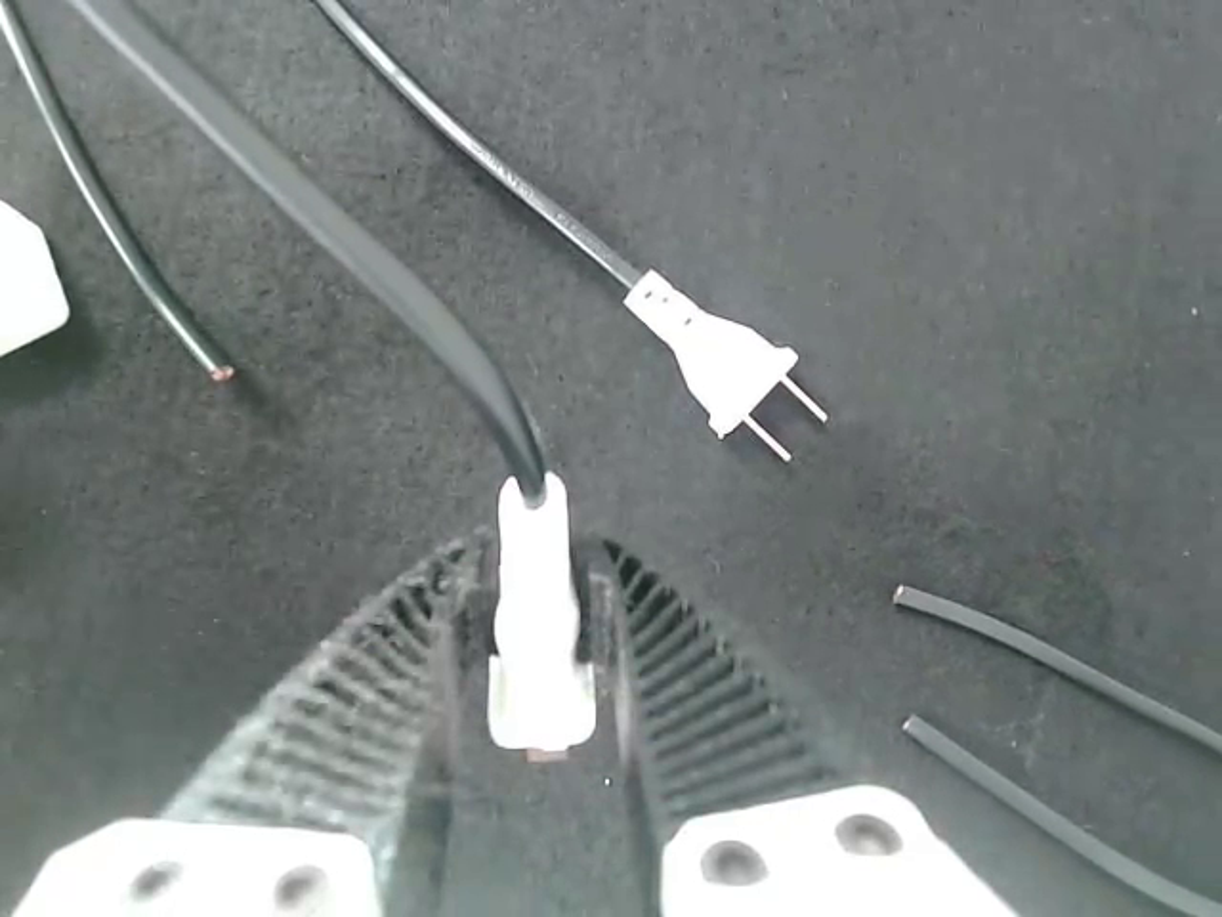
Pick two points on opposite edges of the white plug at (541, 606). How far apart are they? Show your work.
Actual span ≈ 3.3 cm
Opposite edges: (541, 505), (541, 749)
Span in pixels = 749 − 505 = 244 px
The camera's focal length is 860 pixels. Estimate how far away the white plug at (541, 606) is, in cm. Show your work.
Depth = focal length × actual span ÷ span in pixels = 860 × 3.3 ÷ 244 = 11.6 cm
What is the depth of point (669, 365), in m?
0.201
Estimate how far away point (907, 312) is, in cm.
20.2
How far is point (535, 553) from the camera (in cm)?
11.6
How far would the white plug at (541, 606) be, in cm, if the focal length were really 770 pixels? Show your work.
Depth = focal length × actual span ÷ span in pixels = 770 × 3.3 ÷ 244 = 10.4 cm
